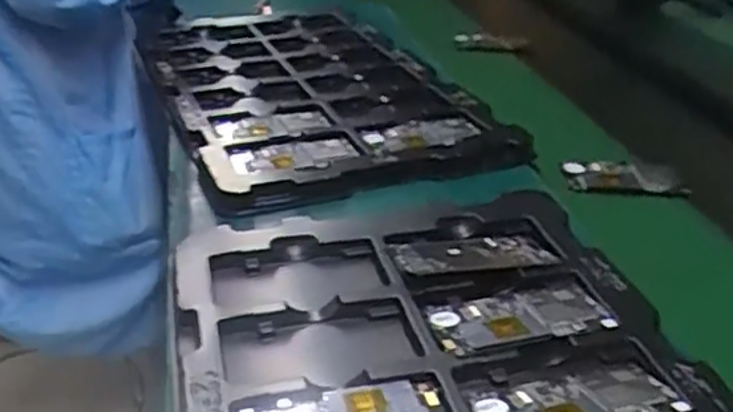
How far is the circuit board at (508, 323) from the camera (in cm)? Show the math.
Opposite edges: (434, 333), (599, 303)
Real size ≈ 11.9 cm
Apparent size = √((599 − 434)² + (333 − 303)²) = 168 px
Focal length ≈ 780 px
Depth = focal length × real size ÷ apparent size = 780 × 11.9 ÷ 168 = 55.2 cm
